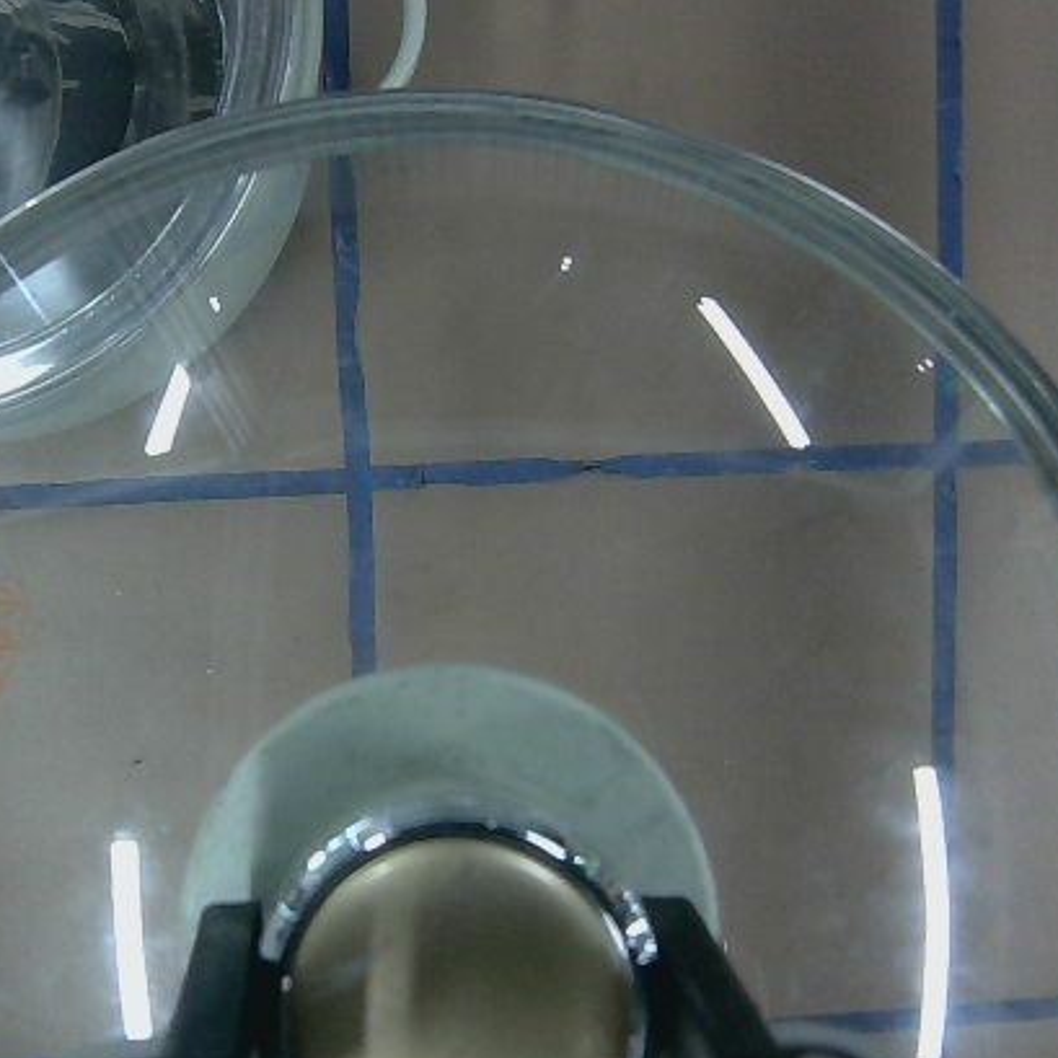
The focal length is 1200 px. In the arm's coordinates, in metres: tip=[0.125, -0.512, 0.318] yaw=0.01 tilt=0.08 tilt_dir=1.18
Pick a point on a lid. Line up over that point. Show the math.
Lid: at (578, 402)
Going straight down, the gripper lands at: (445, 966)
Error right in the image ≈ 0.084 m
Error up in the image ≈ 0.095 m
Image right, in the arm's axes = (cos(yaw), sin(yaw)) = (cos(0.01), sin(0.01)) = (1.000, 0.010)
Image up, in the arm's axes = (-sin(yaw), cos(yaw)) = (-0.010, 1.000)
Move = error right * image right + error up * image up = 0.084 * (1.000, 0.010) + 0.095 * (-0.010, 1.000) = (0.083, 0.096) m
Target = tip + move = (0.125, -0.512) + (0.083, 0.096) = (0.208, -0.416) m
Distance to move = sqrt(0.083^2 + 0.096^2) = 0.127 m
Lined up already (within 0.02 m)? 0.127 >= 0.02, so no
